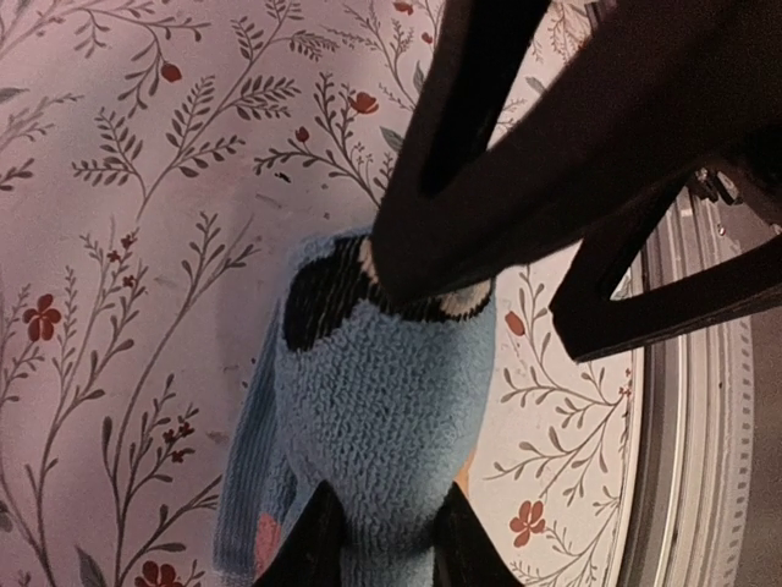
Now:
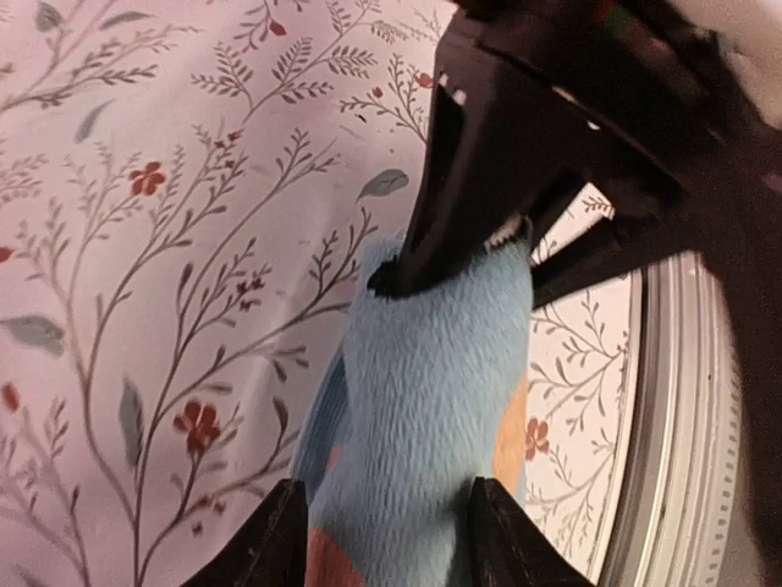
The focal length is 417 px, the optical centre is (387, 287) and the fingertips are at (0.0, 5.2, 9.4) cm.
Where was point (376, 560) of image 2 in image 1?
out of view
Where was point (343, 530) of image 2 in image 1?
out of view
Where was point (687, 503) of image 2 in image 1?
[700, 521]
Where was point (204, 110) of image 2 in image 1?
[91, 211]
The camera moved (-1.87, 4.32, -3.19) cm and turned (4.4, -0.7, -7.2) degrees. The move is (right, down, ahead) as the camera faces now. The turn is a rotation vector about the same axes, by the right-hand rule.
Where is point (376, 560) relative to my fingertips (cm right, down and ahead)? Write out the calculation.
In image 1: out of view, so can't triangulate
Estimated depth ≈ 8.1 cm
Right of the camera ≈ -0.2 cm
Down from the camera ≈ 6.2 cm
From the fingertips = (right, down, depth) − fingertips = (-0.2, 6.2, 8.1) − (0.0, 5.2, 9.4) = (-0.2, 1.0, -1.3) cm
Between the fingers? yes
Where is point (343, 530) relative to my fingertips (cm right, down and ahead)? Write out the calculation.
In image 1: out of view, so can't triangulate
Estimated depth ≈ 8.7 cm
Right of the camera ≈ -1.0 cm
Down from the camera ≈ 5.8 cm
From the fingertips = (right, down, depth) − fingertips = (-1.0, 5.8, 8.7) − (0.0, 5.2, 9.4) = (-1.0, 0.6, -0.7) cm
Between the fingers? yes
